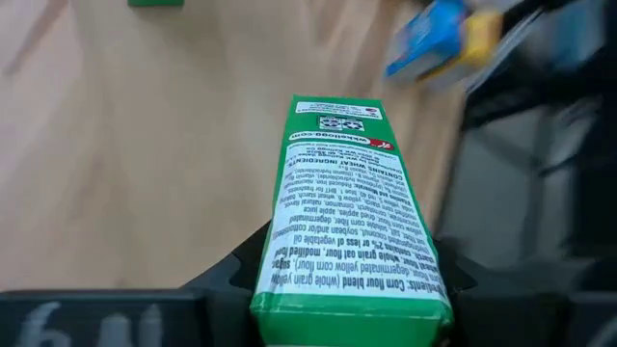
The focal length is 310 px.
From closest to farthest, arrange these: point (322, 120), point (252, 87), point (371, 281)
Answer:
point (371, 281)
point (322, 120)
point (252, 87)

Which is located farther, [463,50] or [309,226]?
[463,50]

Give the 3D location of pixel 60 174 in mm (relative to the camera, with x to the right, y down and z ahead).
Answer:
(-268, -1, 331)

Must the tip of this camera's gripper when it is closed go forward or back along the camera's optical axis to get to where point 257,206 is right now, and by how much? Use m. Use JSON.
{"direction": "forward", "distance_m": 0.154}

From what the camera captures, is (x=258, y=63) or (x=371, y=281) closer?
(x=371, y=281)

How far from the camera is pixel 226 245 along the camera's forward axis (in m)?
0.250

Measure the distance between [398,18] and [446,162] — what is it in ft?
0.882

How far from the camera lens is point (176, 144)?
0.802ft

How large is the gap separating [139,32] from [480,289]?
0.281 m

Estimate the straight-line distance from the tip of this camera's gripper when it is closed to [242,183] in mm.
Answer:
166

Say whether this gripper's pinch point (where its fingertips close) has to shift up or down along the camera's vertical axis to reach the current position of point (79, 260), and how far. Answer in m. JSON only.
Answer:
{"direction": "down", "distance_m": 0.071}

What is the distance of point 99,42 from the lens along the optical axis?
0.229 m

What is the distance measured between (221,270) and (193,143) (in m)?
0.204

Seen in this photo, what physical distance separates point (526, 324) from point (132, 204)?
24.4cm

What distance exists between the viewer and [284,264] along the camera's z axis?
0.200 feet

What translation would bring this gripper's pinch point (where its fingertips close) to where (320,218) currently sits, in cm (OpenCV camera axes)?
(-0.8, -1.0, -3.9)

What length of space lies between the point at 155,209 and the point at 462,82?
58.2 cm

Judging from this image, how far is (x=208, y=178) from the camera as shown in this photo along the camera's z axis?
0.823 ft

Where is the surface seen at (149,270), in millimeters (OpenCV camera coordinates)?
(-117, 69, 226)

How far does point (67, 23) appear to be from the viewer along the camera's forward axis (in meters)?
0.351

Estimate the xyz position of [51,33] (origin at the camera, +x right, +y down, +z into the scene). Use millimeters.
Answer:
(-288, -159, 344)

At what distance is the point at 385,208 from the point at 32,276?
39.2 cm

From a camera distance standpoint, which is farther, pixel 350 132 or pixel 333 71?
pixel 333 71

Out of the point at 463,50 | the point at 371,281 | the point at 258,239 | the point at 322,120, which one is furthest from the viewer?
the point at 463,50

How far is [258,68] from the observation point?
27.9 cm

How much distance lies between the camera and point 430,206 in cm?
52.8

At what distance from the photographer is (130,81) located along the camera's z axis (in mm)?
236
